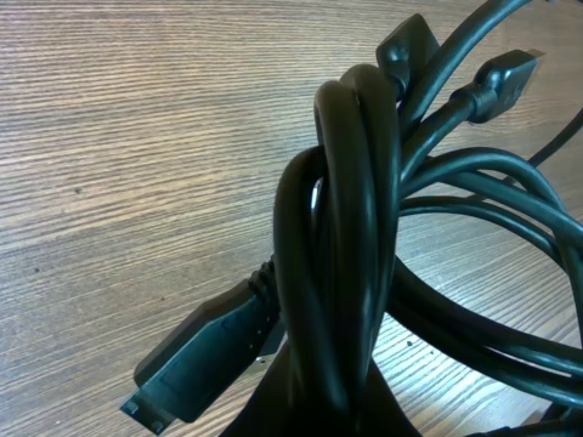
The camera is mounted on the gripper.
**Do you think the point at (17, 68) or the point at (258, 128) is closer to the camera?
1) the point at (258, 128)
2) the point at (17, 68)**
2

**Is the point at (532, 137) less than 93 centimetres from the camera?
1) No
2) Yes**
2

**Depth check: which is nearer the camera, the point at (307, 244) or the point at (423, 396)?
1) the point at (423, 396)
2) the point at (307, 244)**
2

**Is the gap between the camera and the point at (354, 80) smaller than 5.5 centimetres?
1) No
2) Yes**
1

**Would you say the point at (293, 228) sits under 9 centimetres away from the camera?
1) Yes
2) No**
1

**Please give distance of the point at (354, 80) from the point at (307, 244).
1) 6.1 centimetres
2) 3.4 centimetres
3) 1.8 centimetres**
2

